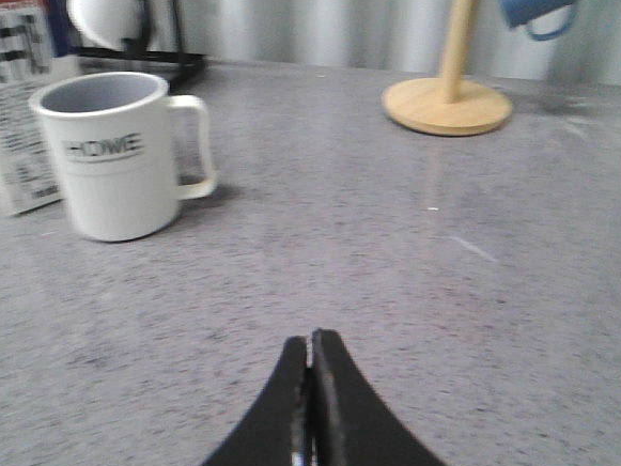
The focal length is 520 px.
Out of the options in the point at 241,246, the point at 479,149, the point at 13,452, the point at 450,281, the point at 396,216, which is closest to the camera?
the point at 13,452

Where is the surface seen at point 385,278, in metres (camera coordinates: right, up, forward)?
(0.046, -0.028, 0.320)

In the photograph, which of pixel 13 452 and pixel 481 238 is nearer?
pixel 13 452

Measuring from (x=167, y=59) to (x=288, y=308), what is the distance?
48.3 centimetres

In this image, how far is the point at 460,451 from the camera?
224mm

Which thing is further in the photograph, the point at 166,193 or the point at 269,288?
the point at 166,193

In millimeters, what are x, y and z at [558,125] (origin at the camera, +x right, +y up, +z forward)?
(235, 102, 498)

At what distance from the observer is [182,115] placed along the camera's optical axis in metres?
0.553

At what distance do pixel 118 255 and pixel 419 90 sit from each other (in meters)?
0.353

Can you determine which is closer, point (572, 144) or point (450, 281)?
point (450, 281)

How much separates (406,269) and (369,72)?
38.9 cm

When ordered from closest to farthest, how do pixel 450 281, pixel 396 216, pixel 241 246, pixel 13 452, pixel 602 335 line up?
pixel 13 452 < pixel 602 335 < pixel 450 281 < pixel 241 246 < pixel 396 216

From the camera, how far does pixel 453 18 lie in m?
0.471

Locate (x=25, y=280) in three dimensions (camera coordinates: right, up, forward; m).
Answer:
(-0.177, -0.029, 0.327)

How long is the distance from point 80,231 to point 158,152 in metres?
0.081

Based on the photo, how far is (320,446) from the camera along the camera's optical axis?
9.2cm

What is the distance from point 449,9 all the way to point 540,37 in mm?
171

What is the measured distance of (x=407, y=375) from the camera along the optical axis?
258 millimetres

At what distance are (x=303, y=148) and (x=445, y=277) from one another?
210mm

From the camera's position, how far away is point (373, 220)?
14.73 inches

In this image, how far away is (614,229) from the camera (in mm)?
357

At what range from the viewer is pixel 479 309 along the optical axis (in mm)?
296

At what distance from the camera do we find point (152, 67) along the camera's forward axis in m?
0.667
